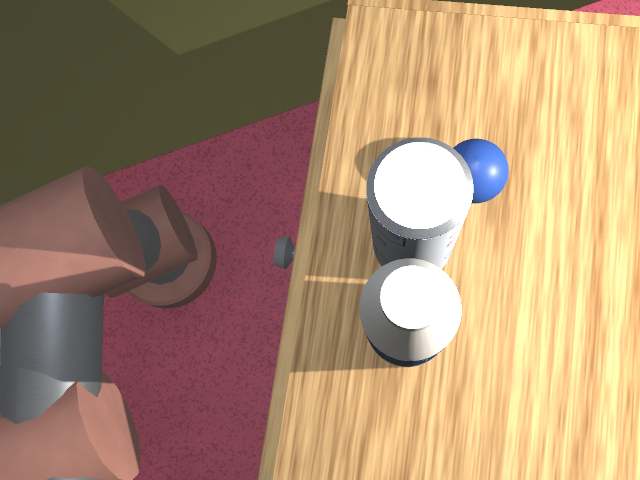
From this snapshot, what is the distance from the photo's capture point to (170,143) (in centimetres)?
183.9

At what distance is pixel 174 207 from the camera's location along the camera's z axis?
0.74m

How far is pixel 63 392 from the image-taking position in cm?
46.8

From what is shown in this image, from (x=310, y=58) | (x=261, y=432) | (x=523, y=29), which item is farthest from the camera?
(x=310, y=58)

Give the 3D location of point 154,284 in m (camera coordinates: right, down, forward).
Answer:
(-0.195, 0.053, 0.798)

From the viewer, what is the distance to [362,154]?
0.48m

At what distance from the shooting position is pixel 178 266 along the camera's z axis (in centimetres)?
71.8

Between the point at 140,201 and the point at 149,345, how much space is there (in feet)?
0.68

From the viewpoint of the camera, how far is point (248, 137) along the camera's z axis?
86.6 centimetres

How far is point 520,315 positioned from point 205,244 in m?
0.45

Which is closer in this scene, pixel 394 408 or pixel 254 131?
pixel 394 408

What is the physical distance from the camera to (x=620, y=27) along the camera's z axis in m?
0.48

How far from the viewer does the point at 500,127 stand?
47.5 centimetres

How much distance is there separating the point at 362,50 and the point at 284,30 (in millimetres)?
1455

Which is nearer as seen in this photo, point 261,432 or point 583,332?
point 583,332

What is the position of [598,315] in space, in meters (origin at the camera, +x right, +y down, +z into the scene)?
(0.181, 0.049, 0.440)

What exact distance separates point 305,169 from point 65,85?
4.339 ft
